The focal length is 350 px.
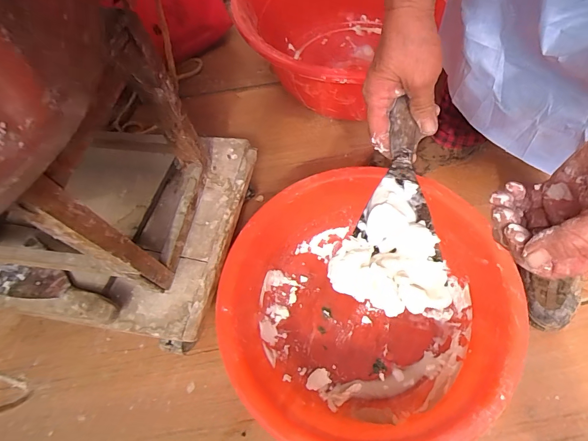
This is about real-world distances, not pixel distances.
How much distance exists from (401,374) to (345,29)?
79.2 cm

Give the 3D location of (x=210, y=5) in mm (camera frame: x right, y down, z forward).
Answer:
(-188, -500, 838)

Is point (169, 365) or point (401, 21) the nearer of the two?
point (401, 21)

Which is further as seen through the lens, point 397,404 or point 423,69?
point 397,404

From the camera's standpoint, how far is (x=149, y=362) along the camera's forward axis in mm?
565

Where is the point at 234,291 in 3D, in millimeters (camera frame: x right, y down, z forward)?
(-76, 95, 476)

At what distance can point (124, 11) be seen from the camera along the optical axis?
383mm

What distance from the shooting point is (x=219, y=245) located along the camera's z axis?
54.7 centimetres

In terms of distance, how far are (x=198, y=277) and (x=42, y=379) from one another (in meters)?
0.296

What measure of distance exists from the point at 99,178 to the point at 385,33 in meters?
0.523

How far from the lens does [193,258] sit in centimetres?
54.3

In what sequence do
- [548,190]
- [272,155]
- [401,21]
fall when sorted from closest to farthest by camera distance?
[548,190]
[401,21]
[272,155]

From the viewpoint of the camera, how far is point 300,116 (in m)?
0.763

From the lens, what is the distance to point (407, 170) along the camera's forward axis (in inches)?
11.21

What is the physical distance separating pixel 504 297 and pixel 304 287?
0.979 ft

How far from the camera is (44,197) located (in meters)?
0.311

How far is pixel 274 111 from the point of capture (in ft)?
2.572

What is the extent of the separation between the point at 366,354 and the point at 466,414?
0.563 feet

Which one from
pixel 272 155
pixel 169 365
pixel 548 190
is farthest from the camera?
pixel 272 155

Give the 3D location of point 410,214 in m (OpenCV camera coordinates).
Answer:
(0.093, -0.005, 0.266)

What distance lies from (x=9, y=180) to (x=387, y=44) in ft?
0.921

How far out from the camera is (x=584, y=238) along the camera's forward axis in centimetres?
17.1
